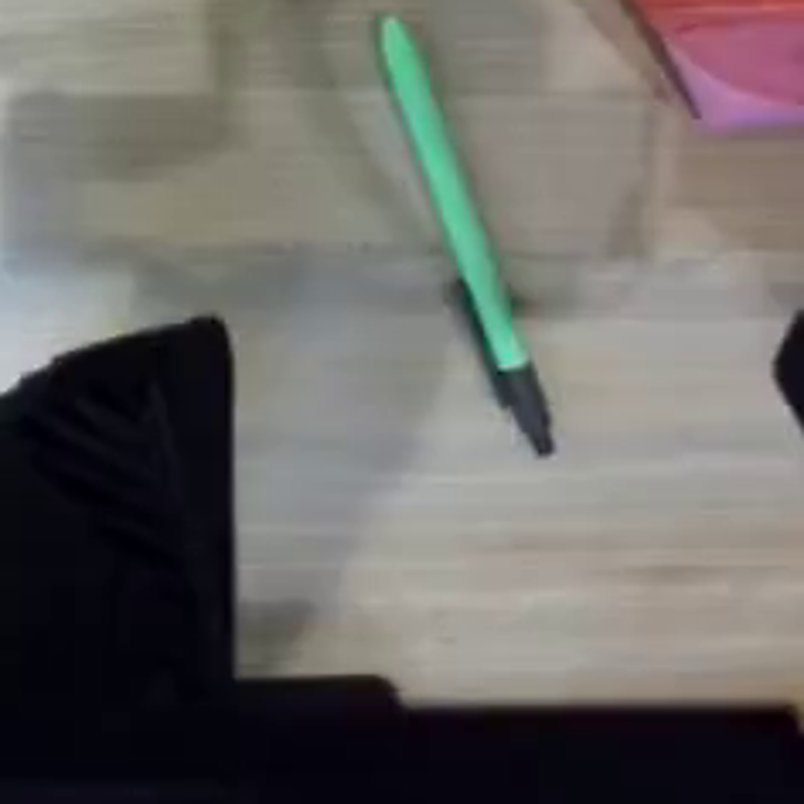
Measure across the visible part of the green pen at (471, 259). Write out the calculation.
Actual span: about 14.6 cm
Edges: (383, 17), (542, 452)
Apparent span = sqrt((542 - 383)^2 + (452 - 17)^2) = 463 px
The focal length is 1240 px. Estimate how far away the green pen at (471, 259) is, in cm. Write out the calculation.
Depth = focal length * actual span / apparent span = 1240 * 14.6 / 463 = 39.1 cm
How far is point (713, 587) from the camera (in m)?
0.420
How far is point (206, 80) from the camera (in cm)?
35.3
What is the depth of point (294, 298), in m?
0.375
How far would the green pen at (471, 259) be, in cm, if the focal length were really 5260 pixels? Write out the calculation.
Depth = focal length * actual span / apparent span = 5260 * 14.6 / 463 = 165.9 cm
